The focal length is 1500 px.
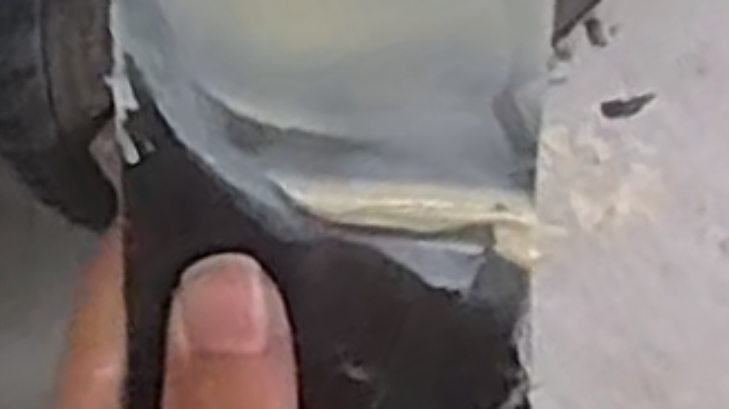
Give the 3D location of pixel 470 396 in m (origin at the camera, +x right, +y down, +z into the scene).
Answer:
(0.019, 0.035, 0.277)

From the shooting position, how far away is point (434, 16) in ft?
0.821

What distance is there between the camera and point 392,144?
0.256m

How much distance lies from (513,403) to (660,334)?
61.6 cm

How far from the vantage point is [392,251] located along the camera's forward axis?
0.865 feet

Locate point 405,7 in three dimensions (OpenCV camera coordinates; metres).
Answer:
(0.007, -0.032, 0.248)

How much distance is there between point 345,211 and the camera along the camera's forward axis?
258mm

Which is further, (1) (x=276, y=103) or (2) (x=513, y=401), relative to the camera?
(2) (x=513, y=401)

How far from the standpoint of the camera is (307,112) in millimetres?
250

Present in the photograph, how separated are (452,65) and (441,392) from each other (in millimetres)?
61

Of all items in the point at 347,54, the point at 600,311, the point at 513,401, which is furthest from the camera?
the point at 600,311

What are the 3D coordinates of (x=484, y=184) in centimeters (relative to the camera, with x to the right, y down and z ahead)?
(2.1, -0.4, 26.3)

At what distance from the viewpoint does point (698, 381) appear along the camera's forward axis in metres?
0.874

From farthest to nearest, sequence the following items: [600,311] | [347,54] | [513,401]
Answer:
1. [600,311]
2. [513,401]
3. [347,54]

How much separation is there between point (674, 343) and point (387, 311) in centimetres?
63.9

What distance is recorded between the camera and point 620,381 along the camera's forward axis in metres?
0.863

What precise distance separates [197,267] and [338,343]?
0.100 ft

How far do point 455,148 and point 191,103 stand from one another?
0.047 meters

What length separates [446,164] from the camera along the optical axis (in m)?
0.260

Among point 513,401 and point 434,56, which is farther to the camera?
point 513,401

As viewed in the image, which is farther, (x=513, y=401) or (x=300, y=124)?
(x=513, y=401)

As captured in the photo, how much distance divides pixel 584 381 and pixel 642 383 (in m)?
0.037

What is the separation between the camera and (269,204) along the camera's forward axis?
0.834 feet
